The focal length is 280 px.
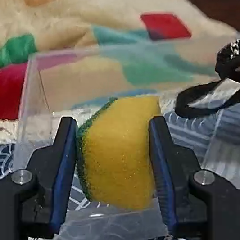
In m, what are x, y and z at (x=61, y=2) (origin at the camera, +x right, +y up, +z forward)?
(-0.125, 0.247, 0.543)

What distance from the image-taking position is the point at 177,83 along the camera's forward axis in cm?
32.7

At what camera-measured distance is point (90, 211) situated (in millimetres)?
140

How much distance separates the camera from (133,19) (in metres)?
0.538

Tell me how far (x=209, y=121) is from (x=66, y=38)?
0.314m

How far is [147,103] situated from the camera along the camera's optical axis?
12.9 cm

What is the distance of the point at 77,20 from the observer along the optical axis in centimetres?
50.9

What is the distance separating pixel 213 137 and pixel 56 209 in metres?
0.214

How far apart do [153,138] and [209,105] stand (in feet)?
0.337

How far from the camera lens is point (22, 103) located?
194 mm

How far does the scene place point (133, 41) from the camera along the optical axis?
0.478 meters

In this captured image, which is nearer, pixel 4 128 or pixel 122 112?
pixel 122 112

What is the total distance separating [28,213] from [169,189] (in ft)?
0.133

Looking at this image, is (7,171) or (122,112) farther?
(7,171)

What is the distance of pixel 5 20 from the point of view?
0.525 m

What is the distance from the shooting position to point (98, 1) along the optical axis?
0.550 m

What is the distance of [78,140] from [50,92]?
170 mm

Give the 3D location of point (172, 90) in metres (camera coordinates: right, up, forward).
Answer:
(0.061, 0.034, 0.318)

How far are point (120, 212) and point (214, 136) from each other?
0.153m

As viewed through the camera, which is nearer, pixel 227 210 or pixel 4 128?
pixel 227 210

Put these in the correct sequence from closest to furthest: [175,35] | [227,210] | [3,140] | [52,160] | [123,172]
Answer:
[227,210]
[52,160]
[123,172]
[3,140]
[175,35]

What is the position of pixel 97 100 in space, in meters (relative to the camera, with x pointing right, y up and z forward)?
(-0.026, 0.021, 0.309)

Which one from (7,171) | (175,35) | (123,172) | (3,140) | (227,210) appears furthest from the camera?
(175,35)
